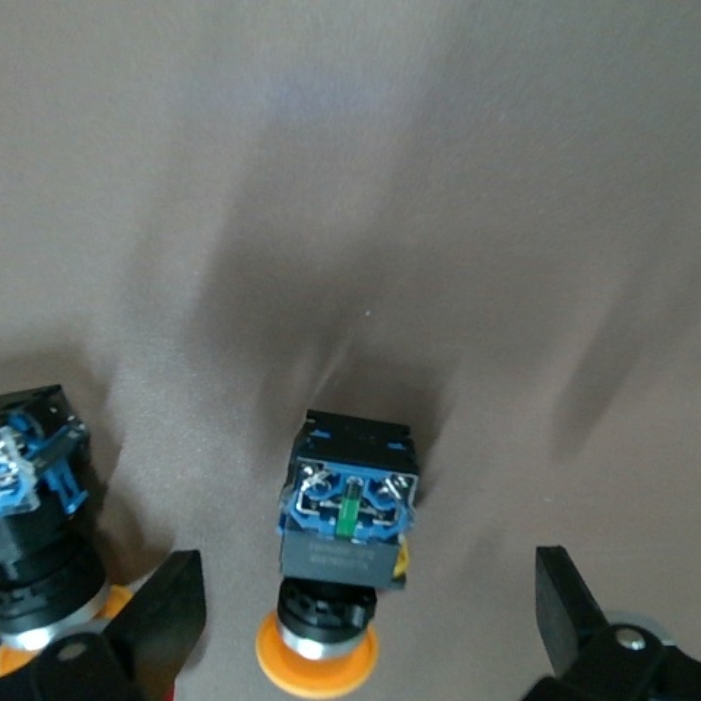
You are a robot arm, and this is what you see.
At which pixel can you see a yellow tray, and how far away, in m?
Yellow tray not found
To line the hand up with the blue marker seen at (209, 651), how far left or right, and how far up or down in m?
No blue marker in this image
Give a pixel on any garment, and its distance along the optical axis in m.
Not found
